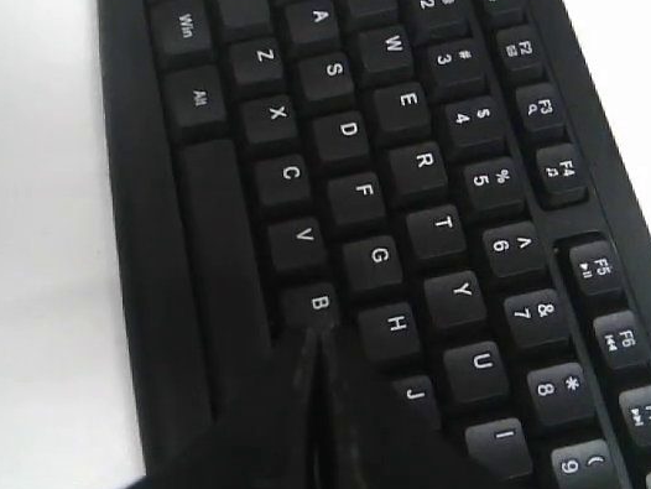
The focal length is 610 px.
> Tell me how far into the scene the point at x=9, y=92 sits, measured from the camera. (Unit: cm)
19.4 cm.
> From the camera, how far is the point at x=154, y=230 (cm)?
17.1 cm.
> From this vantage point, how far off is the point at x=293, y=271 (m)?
0.164 m.
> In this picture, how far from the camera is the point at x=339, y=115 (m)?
0.174 m.
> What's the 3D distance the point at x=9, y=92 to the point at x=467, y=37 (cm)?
14.4 cm.
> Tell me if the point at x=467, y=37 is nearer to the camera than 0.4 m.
Yes.
